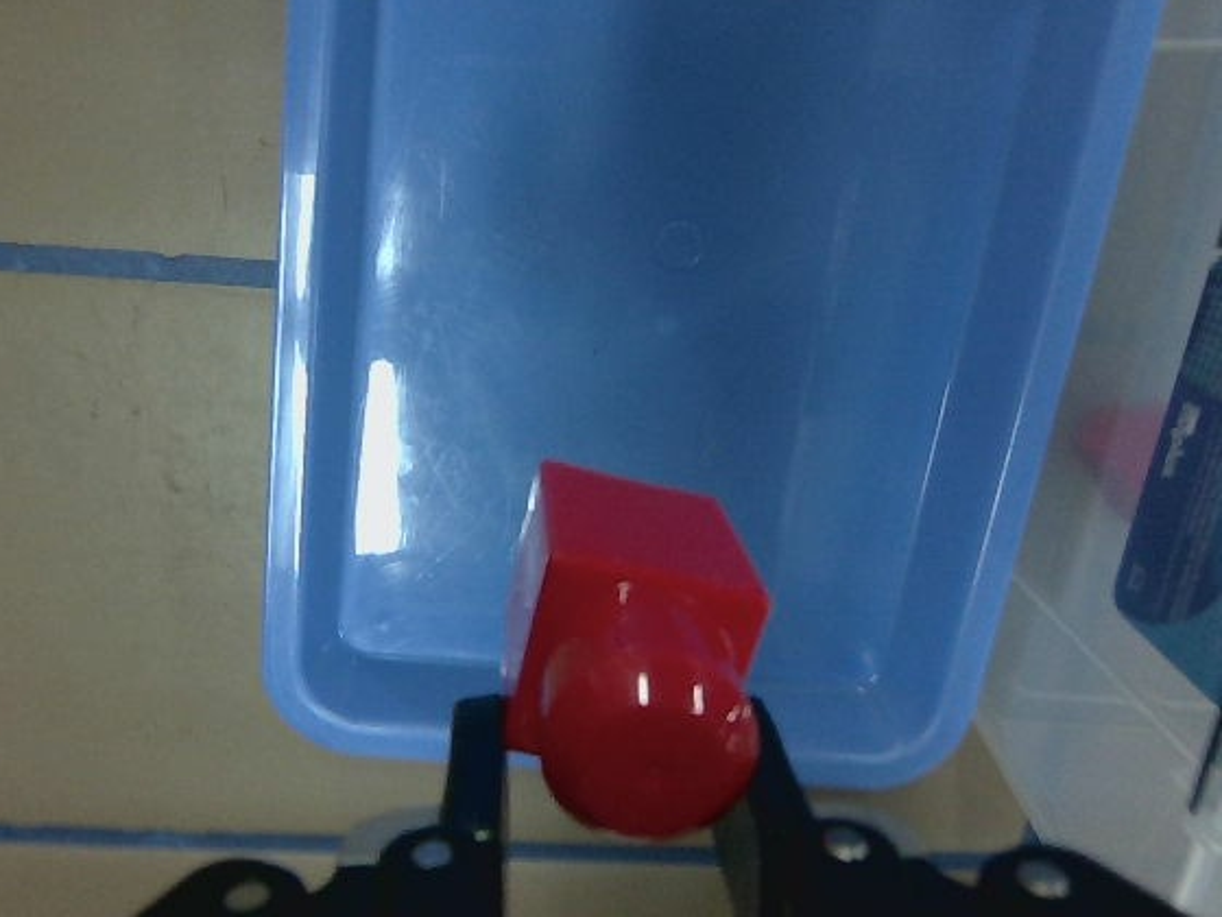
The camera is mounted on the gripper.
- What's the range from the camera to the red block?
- Approximately 5.8 in
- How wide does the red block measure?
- Approximately 1.5 in
